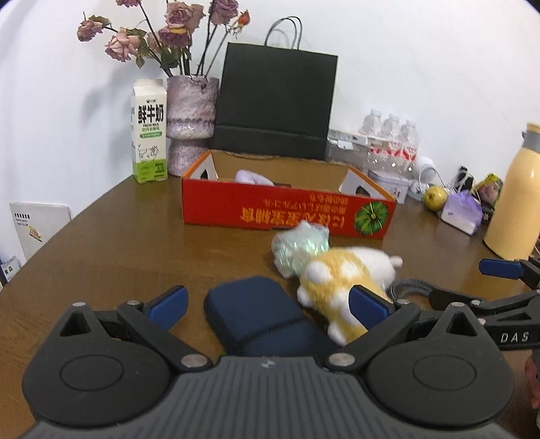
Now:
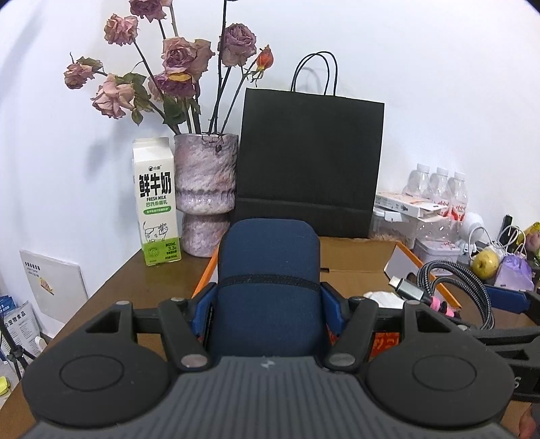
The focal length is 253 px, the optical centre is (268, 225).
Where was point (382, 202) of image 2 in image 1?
[337, 135]
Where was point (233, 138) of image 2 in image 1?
[215, 80]
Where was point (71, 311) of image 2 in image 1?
hidden
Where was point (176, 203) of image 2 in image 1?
[166, 130]
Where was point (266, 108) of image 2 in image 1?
[242, 57]
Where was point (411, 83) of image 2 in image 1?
[368, 45]
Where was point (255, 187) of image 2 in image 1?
[231, 117]
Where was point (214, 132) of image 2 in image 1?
[201, 74]
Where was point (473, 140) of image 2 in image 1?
[425, 96]
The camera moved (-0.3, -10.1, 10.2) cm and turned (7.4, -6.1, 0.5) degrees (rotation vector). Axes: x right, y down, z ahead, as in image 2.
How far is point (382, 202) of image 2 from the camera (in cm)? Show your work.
Match in image 1: (337, 135)
Lens distortion: too large to triangulate
Estimated depth ≈ 47.2 cm
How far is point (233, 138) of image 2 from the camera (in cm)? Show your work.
Match in image 1: (215, 80)
Lens distortion: too large to triangulate
Estimated depth ≈ 43.2 cm
